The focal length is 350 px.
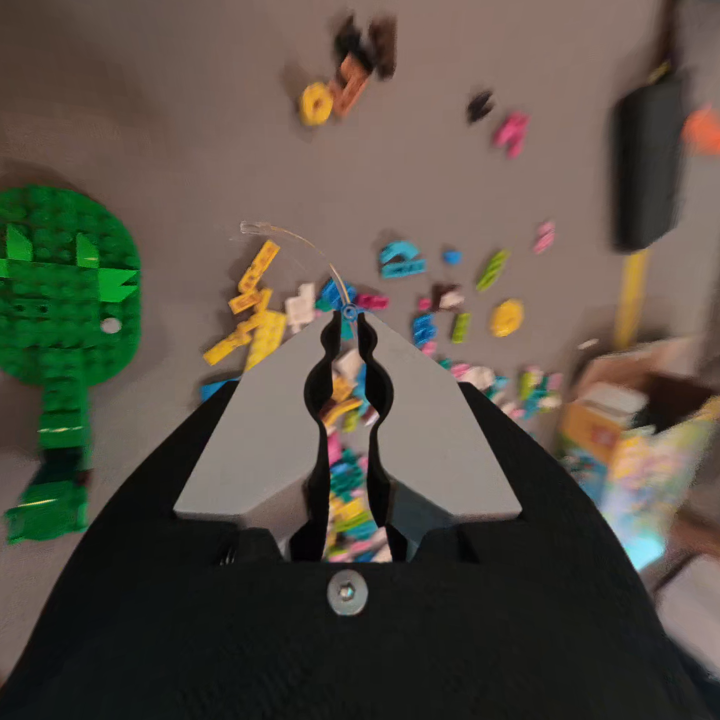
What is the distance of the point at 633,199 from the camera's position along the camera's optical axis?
12.06 inches

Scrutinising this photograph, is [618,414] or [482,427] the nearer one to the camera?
[482,427]

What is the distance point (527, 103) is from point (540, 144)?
0.030m

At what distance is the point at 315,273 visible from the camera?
22.1 centimetres

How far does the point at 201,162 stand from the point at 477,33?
7.33 inches

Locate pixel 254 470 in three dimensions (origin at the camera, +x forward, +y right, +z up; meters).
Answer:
(0.073, -0.022, -0.022)

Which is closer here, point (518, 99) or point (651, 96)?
point (518, 99)

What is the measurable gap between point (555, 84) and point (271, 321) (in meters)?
0.263

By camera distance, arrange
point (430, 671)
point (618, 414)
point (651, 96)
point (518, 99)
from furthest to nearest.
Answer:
point (618, 414)
point (651, 96)
point (518, 99)
point (430, 671)

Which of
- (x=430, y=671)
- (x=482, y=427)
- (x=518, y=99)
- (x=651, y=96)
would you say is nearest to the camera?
(x=430, y=671)

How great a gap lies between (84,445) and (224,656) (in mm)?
187

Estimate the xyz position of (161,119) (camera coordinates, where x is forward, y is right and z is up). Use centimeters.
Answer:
(16.1, -9.4, 11.4)

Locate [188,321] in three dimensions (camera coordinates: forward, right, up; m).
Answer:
(0.197, -0.098, 0.022)

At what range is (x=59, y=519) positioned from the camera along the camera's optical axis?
0.160m

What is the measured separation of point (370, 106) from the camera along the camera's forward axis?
0.200m

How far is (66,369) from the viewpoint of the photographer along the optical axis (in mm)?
170

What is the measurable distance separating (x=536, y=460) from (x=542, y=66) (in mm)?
291

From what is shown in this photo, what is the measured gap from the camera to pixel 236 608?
1.94 inches

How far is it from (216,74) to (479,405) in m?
0.194

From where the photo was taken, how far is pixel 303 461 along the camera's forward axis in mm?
75

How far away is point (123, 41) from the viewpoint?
0.478 feet

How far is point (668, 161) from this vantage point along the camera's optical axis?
30.2 cm

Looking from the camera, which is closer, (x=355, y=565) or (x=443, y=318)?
(x=355, y=565)
